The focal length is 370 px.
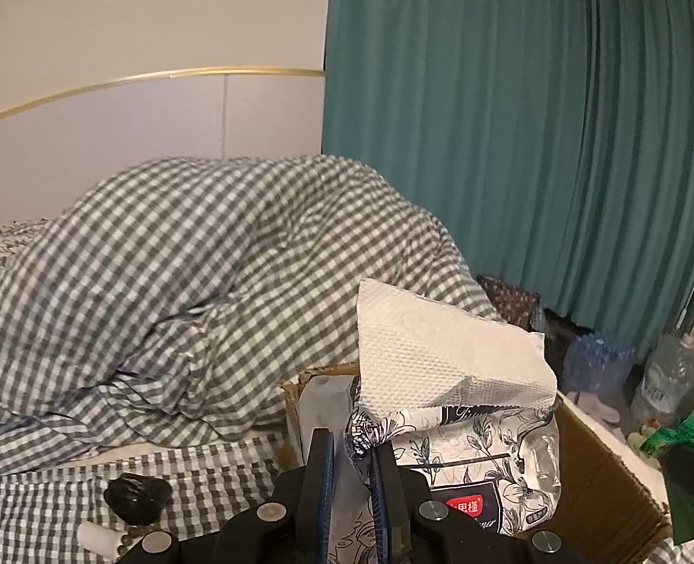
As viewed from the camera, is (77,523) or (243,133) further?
(243,133)

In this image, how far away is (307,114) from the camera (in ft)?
3.888

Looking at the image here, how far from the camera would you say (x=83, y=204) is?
33.9 cm

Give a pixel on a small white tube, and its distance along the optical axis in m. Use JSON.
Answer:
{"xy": [99, 536], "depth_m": 0.243}

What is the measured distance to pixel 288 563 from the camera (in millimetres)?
58

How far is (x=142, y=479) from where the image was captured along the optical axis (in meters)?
0.323

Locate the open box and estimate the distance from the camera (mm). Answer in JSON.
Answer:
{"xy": [598, 475], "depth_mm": 230}

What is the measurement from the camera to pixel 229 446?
0.409m

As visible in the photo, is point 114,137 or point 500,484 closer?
point 500,484

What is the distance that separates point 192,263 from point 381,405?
0.342m

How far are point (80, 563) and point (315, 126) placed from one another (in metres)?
1.292

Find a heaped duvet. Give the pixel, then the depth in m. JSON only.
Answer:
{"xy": [192, 293], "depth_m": 0.395}

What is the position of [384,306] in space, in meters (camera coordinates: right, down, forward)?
(0.012, 0.008, 0.119)

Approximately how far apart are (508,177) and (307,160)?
1481 mm

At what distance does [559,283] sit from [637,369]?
739 millimetres

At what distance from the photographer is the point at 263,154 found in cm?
118.2

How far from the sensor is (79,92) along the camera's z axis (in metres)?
0.839

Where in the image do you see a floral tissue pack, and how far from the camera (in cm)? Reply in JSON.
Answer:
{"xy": [490, 463], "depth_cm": 12.8}

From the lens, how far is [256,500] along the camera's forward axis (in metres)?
0.343

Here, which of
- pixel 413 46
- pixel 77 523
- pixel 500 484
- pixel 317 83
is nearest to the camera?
pixel 500 484

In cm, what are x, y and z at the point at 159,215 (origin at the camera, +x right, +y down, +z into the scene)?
(-20.4, -8.0, 37.2)
